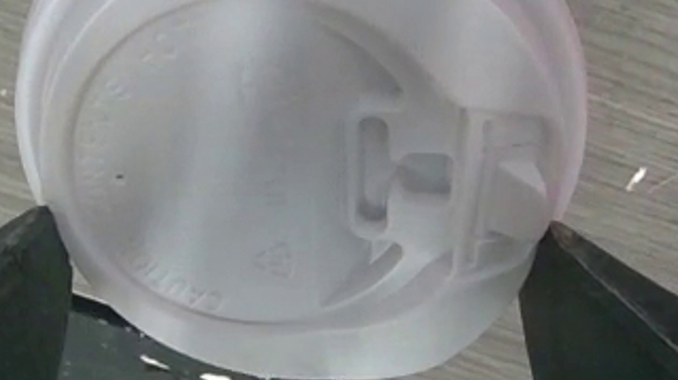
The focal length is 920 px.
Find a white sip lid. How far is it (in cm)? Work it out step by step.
Position in the image: (302, 81)
Edge pixels: (18, 113), (585, 113)
Apparent size = 585 − 18 = 567 px
Physical size ≈ 8.3 cm
Depth = focal length × physical size / apparent size = 920 × 8.3 / 567 = 13.5 cm
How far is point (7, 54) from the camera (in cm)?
27.9
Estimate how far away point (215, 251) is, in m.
0.140
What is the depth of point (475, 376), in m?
0.296
